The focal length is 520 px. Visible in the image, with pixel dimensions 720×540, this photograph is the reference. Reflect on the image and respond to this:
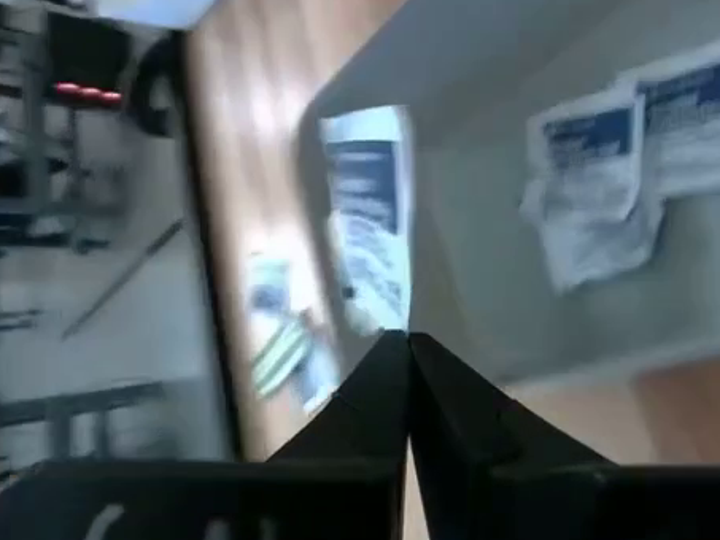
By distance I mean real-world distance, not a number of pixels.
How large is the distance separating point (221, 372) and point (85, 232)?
3.44 m

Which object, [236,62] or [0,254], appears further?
[0,254]

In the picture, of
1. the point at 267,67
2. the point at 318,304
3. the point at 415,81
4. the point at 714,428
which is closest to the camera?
the point at 714,428

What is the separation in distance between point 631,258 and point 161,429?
2.83 metres

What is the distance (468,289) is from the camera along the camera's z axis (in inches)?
9.86

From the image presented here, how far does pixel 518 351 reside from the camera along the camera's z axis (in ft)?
0.75

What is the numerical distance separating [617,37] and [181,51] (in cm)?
44.5

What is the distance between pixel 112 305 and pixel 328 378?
10.493 feet

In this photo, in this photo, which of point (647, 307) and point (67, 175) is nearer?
point (647, 307)

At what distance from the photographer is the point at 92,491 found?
34 mm

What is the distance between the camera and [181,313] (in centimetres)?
246.1

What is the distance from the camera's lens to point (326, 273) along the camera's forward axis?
21.6 centimetres

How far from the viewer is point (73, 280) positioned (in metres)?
3.42

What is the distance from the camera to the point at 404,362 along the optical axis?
0.287ft

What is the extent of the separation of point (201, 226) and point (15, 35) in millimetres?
3875

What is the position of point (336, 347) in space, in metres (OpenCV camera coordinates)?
(-0.009, 0.031, 0.207)

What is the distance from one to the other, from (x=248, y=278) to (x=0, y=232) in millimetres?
3586

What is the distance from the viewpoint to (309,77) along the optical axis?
14.17 inches

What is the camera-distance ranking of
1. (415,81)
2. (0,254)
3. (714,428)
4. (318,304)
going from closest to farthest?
(714,428), (415,81), (318,304), (0,254)

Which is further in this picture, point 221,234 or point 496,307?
point 221,234

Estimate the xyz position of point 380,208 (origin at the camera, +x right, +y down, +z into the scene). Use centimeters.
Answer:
(0.5, -1.4, 11.4)

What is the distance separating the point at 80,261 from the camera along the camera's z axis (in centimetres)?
341.3

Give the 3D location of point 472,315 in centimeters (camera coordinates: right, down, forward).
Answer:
(5.5, 2.2, 24.8)
